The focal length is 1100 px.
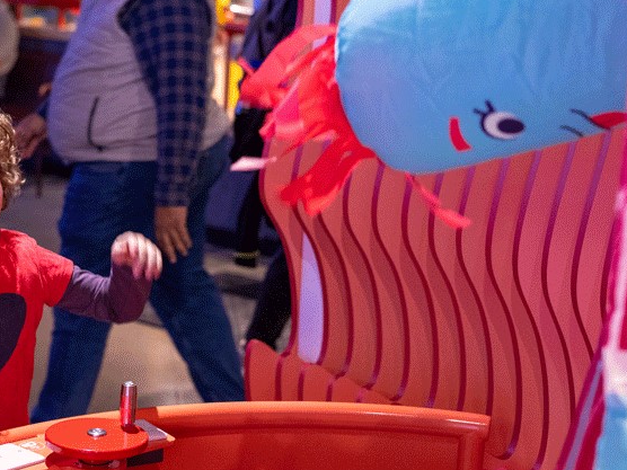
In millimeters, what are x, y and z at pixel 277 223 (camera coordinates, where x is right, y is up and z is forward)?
(-51, 16, 1574)

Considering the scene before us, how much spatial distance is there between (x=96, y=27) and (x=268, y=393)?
946 mm

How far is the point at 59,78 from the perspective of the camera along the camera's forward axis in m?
2.31

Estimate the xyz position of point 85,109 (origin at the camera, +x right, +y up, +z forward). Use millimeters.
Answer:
(-470, 258, 2254)

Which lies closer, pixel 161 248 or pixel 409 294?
pixel 409 294

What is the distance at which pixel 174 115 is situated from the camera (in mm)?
2190

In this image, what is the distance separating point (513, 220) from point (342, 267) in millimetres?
277

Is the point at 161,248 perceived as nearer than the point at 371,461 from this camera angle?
No

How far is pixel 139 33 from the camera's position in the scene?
2185 millimetres

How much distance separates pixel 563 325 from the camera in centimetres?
135

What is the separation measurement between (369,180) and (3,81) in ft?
16.7

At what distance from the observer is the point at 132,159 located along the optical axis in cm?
227

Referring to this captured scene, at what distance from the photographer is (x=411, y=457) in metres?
1.34

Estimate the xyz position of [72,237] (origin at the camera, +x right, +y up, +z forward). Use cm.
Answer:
(-50, 0, 228)

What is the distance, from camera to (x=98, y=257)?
2281 millimetres

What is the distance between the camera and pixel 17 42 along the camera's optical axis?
242 inches

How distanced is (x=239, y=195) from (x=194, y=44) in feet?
8.59

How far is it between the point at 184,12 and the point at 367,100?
122 cm

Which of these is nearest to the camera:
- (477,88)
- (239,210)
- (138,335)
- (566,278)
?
(477,88)

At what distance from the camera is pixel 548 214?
133cm

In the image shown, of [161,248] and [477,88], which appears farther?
[161,248]

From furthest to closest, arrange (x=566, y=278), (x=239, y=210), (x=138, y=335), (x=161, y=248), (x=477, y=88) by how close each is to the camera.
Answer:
(x=239, y=210) > (x=138, y=335) > (x=161, y=248) > (x=566, y=278) > (x=477, y=88)

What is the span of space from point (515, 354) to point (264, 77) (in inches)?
19.9
